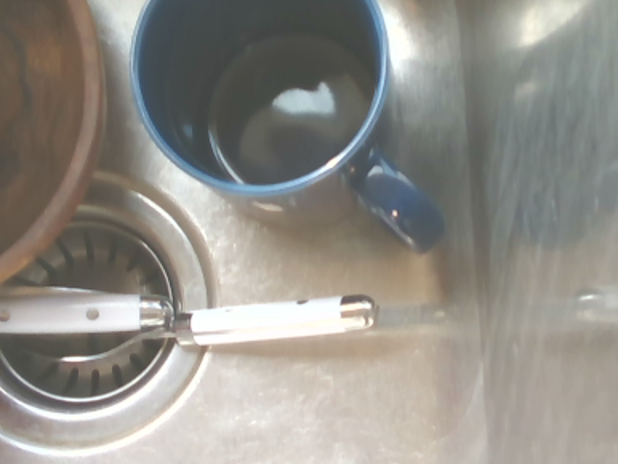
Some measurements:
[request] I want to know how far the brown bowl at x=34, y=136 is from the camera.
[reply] About 399mm.
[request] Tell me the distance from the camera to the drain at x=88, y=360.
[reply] About 403mm.
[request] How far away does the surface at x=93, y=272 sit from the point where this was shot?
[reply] About 409mm.
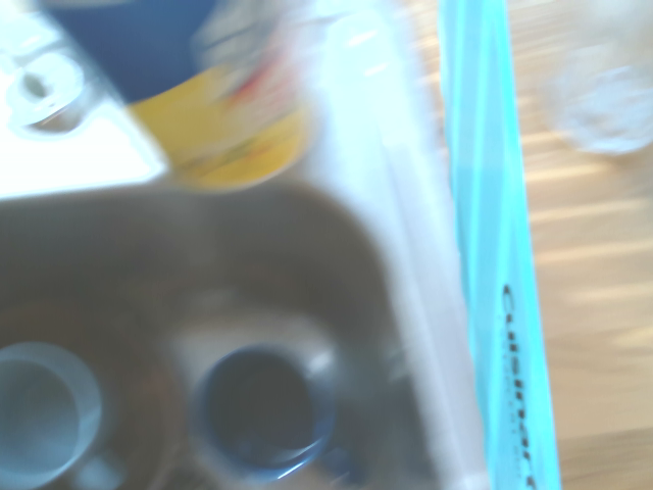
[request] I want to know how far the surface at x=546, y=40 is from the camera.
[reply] About 362mm.
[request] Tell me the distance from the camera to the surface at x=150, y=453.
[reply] About 439mm.
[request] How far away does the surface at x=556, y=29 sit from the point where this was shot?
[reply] About 364mm.
